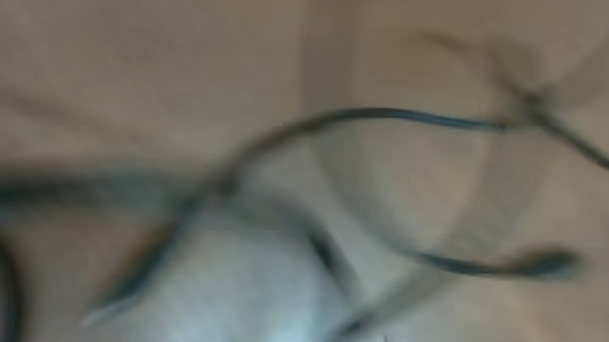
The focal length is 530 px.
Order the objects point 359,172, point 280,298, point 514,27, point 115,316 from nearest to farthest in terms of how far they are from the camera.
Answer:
point 115,316
point 280,298
point 359,172
point 514,27

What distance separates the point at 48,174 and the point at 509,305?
0.22 meters

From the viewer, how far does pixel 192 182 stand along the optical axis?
0.21m

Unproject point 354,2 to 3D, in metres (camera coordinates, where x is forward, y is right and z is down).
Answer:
(0.252, 0.024, -0.078)

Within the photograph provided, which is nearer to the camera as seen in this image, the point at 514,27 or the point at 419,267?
the point at 419,267

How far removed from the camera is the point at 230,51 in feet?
0.75

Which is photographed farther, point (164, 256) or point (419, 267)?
point (419, 267)

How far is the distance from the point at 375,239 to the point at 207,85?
0.318ft

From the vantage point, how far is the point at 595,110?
0.998 ft

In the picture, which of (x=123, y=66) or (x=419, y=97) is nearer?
(x=123, y=66)

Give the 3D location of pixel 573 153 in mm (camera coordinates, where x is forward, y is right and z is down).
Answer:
(294, 158, -11)

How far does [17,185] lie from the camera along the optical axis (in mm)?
195

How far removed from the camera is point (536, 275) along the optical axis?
27.2 centimetres

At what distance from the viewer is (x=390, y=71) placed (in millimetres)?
254

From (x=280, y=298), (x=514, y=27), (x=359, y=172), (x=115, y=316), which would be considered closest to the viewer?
(x=115, y=316)

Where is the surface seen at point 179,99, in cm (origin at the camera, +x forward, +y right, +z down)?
(21.8, -4.7, -2.7)

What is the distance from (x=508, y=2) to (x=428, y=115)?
89 mm

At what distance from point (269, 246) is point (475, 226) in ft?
0.36

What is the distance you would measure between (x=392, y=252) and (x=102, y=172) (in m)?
0.12

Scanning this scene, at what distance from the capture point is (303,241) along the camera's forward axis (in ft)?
0.75

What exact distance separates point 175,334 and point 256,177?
0.224ft

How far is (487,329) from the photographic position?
256 mm

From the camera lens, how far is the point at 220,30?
227 millimetres
